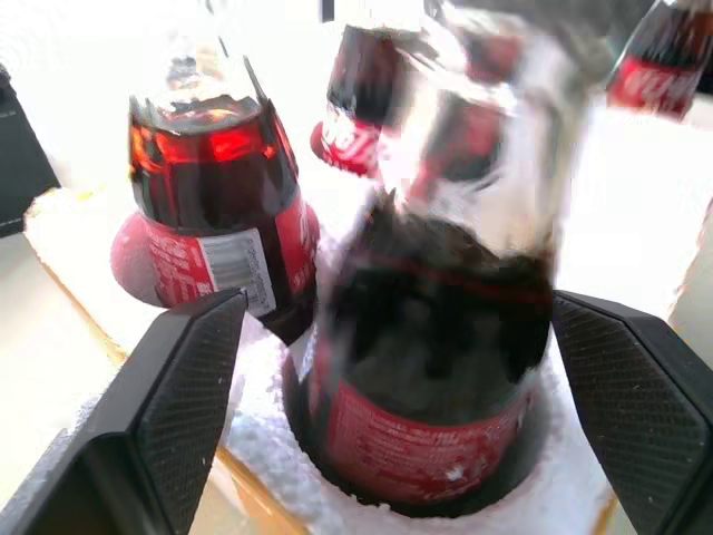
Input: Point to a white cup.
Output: not visible
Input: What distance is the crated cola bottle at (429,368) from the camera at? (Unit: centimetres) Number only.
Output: 8.1
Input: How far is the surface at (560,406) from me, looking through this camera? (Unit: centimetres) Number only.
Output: 10.6
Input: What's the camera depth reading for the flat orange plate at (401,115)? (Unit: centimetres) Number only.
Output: flat orange plate not visible
